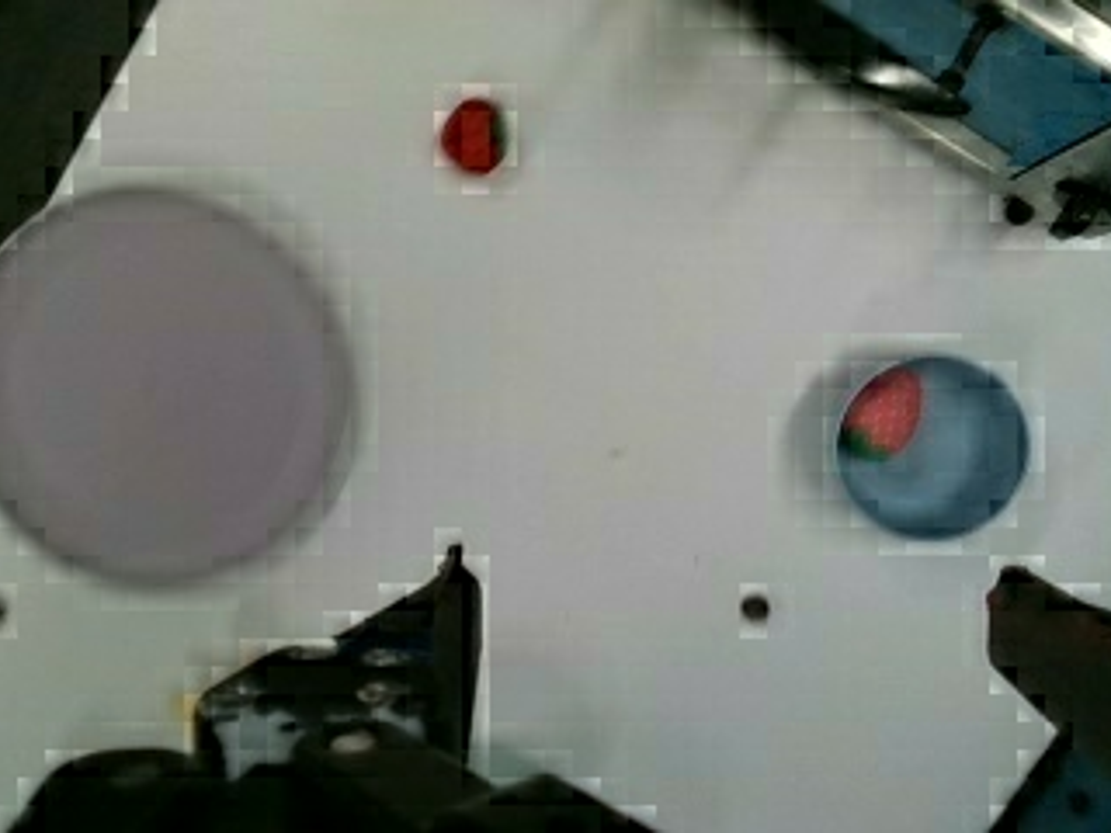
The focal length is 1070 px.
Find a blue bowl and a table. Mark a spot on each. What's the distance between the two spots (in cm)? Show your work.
Blue bowl: pixel (932, 449), depth: about 58.8 cm
Table: pixel (585, 296), depth: about 58.9 cm
Difference in the image plane: about 20.8 cm
Depth difference = 58.9 - 58.8 = 0.1 cm
Straight-line distance = sqrt(difference in the image plane^2 + depth difference^2) = sqrt(20.8^2 + 0.1^2) = 20.8 cm
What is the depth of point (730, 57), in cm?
58.8
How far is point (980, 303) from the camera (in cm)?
60.1
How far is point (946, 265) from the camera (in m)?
0.600
